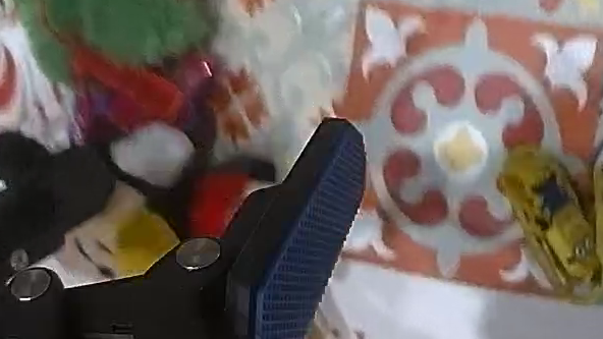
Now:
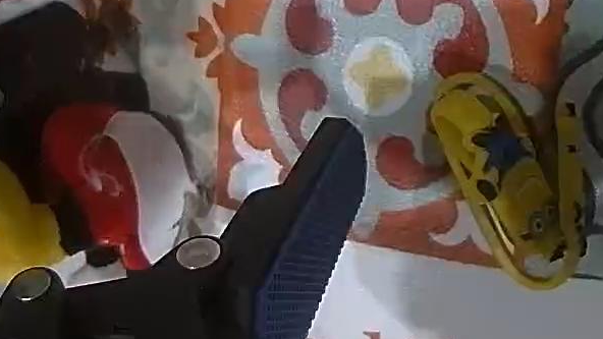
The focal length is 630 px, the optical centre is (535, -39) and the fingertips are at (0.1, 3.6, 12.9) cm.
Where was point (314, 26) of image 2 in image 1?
[412, 116]
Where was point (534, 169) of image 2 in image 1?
[577, 211]
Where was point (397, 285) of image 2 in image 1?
[473, 315]
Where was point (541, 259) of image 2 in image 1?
[586, 285]
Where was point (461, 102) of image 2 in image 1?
[522, 163]
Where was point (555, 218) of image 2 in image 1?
[593, 247]
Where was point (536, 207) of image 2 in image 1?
[578, 238]
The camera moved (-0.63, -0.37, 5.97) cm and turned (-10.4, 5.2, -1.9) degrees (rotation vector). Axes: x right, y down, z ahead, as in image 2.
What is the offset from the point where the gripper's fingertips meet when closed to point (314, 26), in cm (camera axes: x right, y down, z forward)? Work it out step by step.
In image 1: (412, 116)
Lens distortion: too large to triangulate
Depth ~ 16.1 cm
Right of the camera ~ -5.9 cm
Down from the camera ~ 1.8 cm
Offset = (right, down, depth) - fingertips = (-5.9, 1.8, 16.1) - (0.1, 3.6, 12.9) = (-6.0, -1.8, 3.2) cm
Between the fingers? no
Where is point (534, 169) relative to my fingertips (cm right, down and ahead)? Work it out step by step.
In image 1: (577, 211)
Lens distortion: too large to triangulate
Depth ~ 13.9 cm
Right of the camera ~ 0.0 cm
Down from the camera ~ 4.8 cm
Offset = (right, down, depth) - fingertips = (0.0, 4.8, 13.9) - (0.1, 3.6, 12.9) = (-0.1, 1.2, 1.0) cm
Between the fingers? maybe
